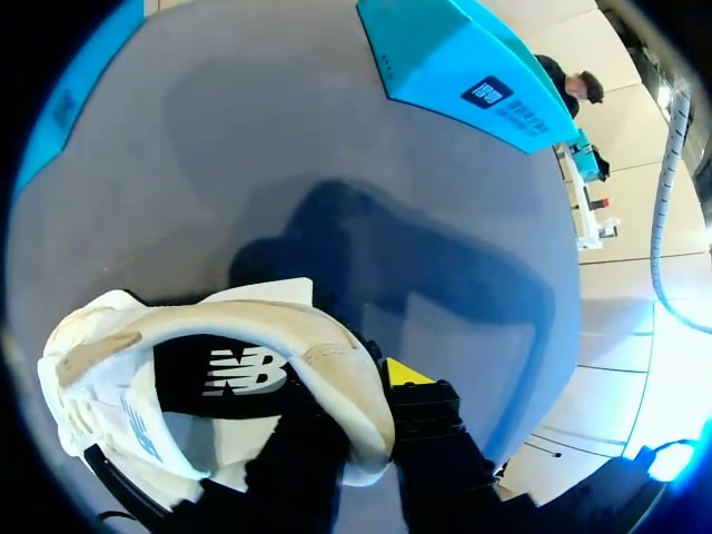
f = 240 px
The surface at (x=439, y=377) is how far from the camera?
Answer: The surface at (x=439, y=377) sits 0.226 m from the camera.
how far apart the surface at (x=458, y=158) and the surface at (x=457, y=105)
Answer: In the real scene, the surface at (x=458, y=158) and the surface at (x=457, y=105) are separated by 0.076 m, point to point.
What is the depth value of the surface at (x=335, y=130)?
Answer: The surface at (x=335, y=130) lies at roughly 0.185 m from the camera.
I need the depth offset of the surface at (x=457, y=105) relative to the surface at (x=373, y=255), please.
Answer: From the camera, the surface at (x=457, y=105) is more distant than the surface at (x=373, y=255) by 0.032 m.
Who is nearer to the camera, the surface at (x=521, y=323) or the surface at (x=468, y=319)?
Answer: Of the surface at (x=521, y=323) and the surface at (x=468, y=319), the lower depth value goes to the surface at (x=468, y=319).
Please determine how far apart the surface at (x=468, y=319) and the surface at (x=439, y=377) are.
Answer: The vector from the surface at (x=468, y=319) to the surface at (x=439, y=377) has a length of 0.073 m.
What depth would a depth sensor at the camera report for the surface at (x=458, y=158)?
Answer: The camera is separated from the surface at (x=458, y=158) by 0.257 m.
